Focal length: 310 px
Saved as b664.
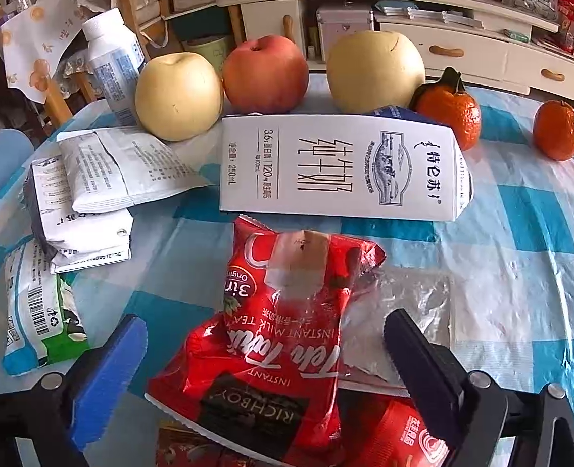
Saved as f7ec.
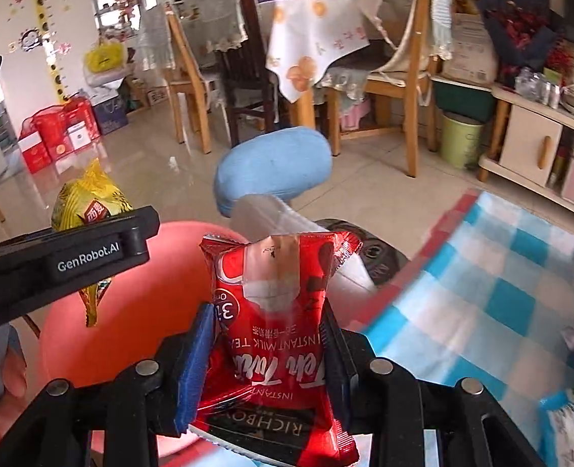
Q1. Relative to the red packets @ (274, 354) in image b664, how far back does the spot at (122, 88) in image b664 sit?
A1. 5.2 in

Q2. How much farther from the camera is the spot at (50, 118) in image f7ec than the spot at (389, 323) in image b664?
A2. 72.2 in

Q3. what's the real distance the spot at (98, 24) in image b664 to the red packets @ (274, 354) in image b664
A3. 11.8 in

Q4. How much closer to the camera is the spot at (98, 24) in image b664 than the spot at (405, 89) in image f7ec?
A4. 35.4 in

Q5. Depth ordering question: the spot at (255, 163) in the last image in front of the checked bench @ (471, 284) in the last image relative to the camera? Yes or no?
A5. no

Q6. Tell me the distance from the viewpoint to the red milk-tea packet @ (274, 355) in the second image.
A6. 4.0 in

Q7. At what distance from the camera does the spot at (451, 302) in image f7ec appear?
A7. 10.2 in

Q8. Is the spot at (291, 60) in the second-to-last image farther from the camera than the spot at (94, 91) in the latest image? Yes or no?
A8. no

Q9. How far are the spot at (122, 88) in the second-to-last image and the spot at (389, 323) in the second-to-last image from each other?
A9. 11.6 in

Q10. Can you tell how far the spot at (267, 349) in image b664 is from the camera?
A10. 4.5 in

